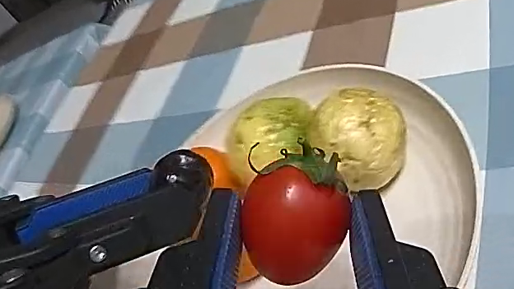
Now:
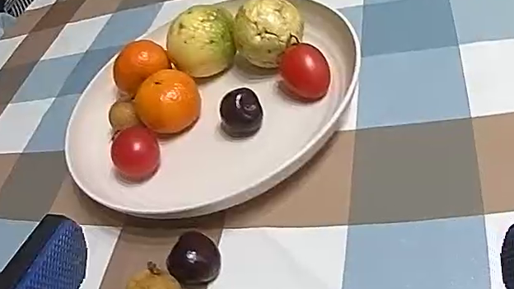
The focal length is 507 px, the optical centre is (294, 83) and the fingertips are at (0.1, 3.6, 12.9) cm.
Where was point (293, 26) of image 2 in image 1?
[388, 144]
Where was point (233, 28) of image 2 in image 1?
[307, 139]
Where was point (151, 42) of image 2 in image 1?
[213, 151]
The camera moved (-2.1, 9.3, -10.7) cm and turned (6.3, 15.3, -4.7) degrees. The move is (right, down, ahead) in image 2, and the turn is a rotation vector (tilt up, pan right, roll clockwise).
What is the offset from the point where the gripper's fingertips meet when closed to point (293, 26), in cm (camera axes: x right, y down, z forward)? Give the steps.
Same point in image 1: (388, 144)
Lens distortion: small
With the camera's turn undone = (388, 144) rotated by (-6.3, -15.3, 4.7) degrees = (244, 203)
Shift in y = 203 - 26 = 177 px
Pixels from centre = 203 - 83 = 120 px
Depth = (focal length · move down - pixels from centre · move ahead) / shift = (507 · 9.3 - 120 · (-10.7)) / 177 = (4715.1 - (-1284)) / 177 = 5999.1 / 177 = 33.9 cm
Right of the camera = (x - centre x) · depth / focal length = (293 - 294) · 33.9 / 507 = -0.1 cm
Down from the camera = (y - centre y) · depth / focal length = (26 - 83) · 33.9 / 507 = -3.8 cm
From the fingertips = (right, down, depth) - fingertips = (-0.1, -3.8, 33.9) - (0.1, 3.6, 12.9) = (-0.2, -7.4, 21.0) cm
Between the fingers? no
